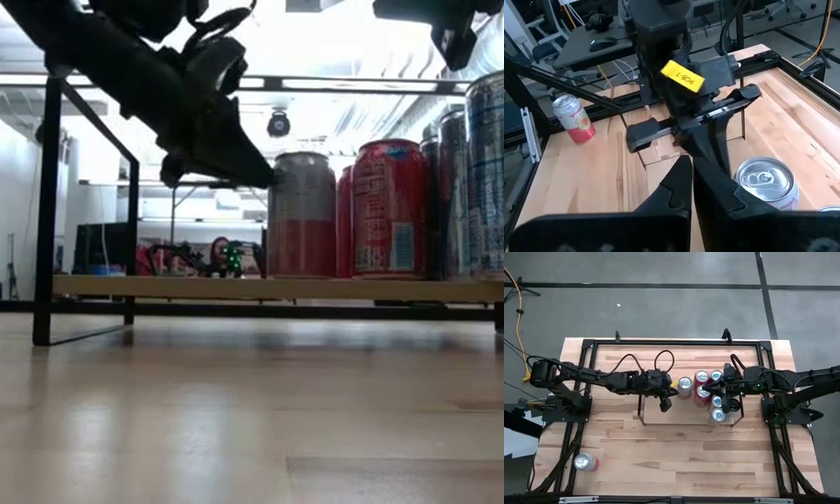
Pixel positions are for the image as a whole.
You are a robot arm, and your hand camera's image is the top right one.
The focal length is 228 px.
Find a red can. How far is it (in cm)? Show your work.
Location: (574, 117)
Edge pixels: (560, 97), (588, 139)
Apparent span = sqrt((588 - 560)^2 + (139 - 97)^2) = 50 px
Physical span ≈ 12.9 cm
Distance from the camera = focal length * physical span / apparent span = 228 * 12.9 / 50 = 58.8 cm
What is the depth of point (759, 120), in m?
0.532
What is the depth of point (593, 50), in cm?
99.4
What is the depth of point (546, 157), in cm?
60.5
